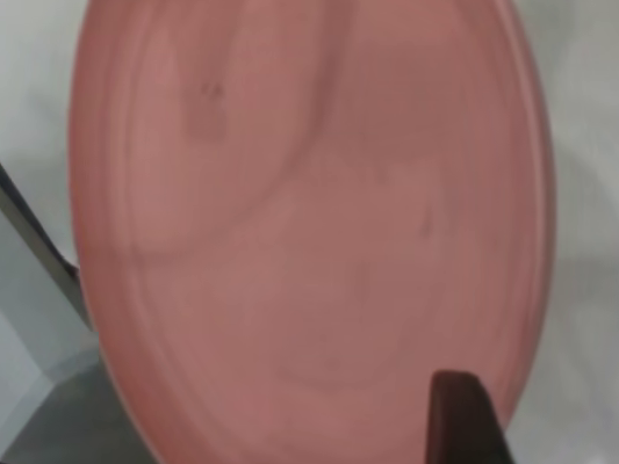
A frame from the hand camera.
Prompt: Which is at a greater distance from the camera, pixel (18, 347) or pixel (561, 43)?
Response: pixel (18, 347)

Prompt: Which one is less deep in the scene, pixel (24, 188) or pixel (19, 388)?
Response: pixel (24, 188)

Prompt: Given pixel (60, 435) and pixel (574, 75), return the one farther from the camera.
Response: pixel (60, 435)

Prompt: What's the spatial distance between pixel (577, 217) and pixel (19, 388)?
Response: 32.7 inches

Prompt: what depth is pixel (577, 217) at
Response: 12.9 inches

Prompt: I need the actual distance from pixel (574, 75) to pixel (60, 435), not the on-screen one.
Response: 34.9 inches

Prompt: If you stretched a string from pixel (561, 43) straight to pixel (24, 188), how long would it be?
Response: 14.7 inches

